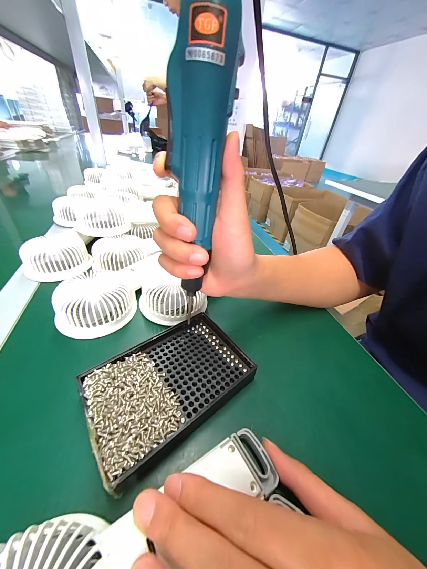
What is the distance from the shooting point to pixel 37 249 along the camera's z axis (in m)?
0.296

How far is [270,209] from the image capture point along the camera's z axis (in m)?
2.424

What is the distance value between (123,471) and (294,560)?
0.336 feet

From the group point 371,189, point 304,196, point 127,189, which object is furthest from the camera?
point 304,196

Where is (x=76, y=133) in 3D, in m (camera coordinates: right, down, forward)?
(-1.193, -1.315, 1.805)

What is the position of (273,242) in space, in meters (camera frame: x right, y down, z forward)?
(0.753, -0.527, 2.618)

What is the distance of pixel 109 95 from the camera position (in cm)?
194.3

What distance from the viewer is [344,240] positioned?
28.9 cm

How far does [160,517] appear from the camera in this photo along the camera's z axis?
0.105 meters

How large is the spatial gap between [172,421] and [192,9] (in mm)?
263

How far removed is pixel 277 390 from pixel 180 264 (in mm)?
155

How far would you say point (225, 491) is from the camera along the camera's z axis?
11.3 cm

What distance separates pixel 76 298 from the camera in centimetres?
23.4

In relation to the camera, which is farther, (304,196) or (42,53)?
(304,196)

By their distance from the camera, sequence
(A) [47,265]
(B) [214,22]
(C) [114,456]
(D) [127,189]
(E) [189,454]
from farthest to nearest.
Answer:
(D) [127,189] → (A) [47,265] → (E) [189,454] → (C) [114,456] → (B) [214,22]

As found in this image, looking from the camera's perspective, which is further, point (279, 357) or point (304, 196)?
point (304, 196)

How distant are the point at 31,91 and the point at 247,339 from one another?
2383mm

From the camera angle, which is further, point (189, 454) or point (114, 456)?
point (189, 454)

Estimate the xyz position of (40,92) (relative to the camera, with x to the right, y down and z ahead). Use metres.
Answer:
(-1.265, -1.400, 1.515)

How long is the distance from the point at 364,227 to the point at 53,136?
6.362 feet

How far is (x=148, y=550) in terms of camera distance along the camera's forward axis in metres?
0.102

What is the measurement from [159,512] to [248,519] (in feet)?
0.148

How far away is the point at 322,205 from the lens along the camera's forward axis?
6.110ft
